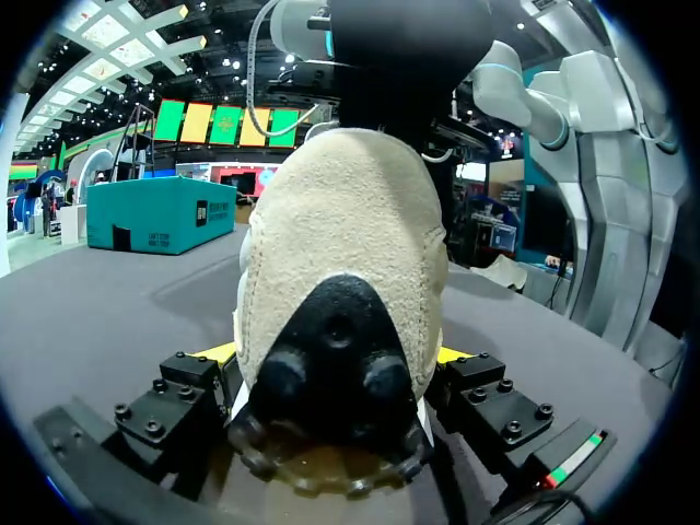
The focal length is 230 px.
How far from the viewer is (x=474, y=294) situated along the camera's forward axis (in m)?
0.311

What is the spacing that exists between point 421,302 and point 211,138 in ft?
20.007

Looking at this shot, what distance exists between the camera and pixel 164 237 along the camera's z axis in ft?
1.052

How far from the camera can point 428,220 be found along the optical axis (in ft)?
0.220

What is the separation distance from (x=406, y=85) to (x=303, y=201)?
8.3cm

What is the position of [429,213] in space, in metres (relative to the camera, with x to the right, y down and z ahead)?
(0.027, -0.015, 0.068)

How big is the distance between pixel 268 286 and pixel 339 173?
0.038 meters

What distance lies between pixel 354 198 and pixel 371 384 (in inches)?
1.99

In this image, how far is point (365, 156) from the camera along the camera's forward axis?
0.066 meters

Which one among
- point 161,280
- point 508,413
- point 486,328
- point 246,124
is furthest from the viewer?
point 246,124

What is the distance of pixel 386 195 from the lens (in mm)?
65

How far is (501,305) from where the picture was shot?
269 mm

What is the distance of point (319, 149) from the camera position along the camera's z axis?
68 mm

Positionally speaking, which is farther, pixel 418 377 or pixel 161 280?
pixel 161 280

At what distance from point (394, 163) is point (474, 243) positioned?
14.232 ft

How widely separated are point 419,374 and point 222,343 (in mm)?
138

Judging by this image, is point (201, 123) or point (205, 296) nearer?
point (205, 296)

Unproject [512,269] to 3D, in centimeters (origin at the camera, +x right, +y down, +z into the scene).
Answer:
(149.0, 6.6, 164.1)

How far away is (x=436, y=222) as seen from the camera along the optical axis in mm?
68

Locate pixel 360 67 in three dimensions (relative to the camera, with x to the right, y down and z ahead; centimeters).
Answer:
(0.8, -9.4, 8.2)

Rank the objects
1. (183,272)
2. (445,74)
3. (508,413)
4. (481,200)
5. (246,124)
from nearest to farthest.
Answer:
(508,413), (445,74), (183,272), (481,200), (246,124)

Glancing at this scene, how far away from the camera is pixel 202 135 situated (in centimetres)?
426.3
